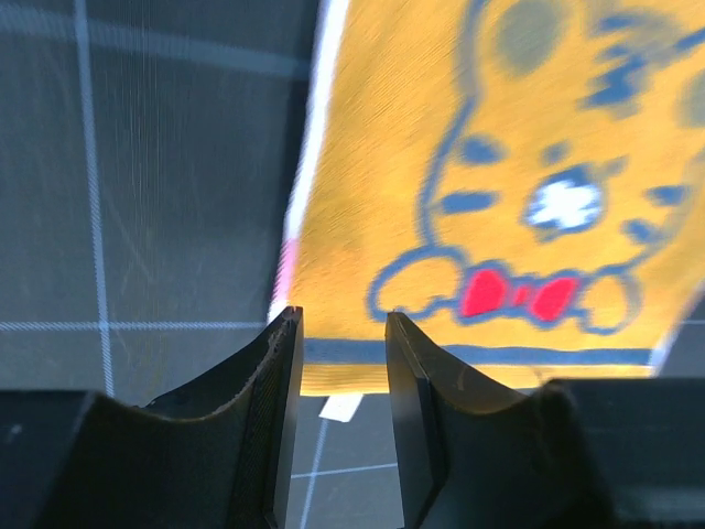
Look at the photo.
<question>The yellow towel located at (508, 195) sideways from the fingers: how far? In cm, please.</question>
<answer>7.1 to the right</answer>
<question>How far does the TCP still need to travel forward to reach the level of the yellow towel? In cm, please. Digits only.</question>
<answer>6.1</answer>
